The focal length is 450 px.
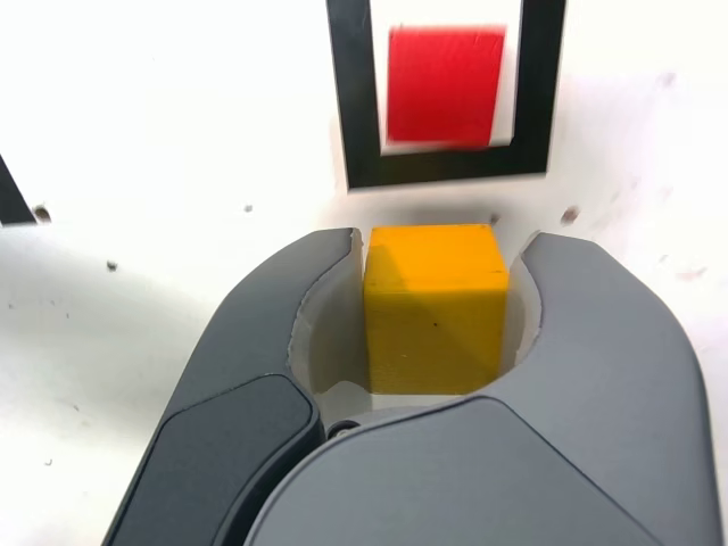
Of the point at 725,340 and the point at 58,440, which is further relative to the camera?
the point at 58,440

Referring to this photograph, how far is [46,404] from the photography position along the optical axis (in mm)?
308

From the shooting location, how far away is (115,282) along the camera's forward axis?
25.4cm

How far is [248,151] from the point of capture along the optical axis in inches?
8.42

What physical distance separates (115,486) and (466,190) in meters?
0.355

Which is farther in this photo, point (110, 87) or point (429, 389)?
point (110, 87)

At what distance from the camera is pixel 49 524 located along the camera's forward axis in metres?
0.388

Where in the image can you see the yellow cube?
[437,309]

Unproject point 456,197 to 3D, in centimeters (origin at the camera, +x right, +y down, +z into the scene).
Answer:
(4.8, -3.8, 22.3)

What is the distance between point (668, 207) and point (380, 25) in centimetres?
16.7

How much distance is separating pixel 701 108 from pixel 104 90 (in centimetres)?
27.1

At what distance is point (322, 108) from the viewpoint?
0.203m

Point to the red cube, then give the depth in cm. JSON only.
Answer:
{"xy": [446, 88], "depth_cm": 15.9}

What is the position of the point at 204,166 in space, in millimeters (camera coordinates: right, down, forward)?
(-77, -53, 218)

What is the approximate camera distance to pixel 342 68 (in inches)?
7.64

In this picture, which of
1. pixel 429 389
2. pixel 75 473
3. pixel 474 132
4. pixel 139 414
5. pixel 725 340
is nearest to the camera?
pixel 429 389

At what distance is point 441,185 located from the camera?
22.0 centimetres

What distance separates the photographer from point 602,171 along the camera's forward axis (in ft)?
0.699

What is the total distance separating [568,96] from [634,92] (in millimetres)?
29
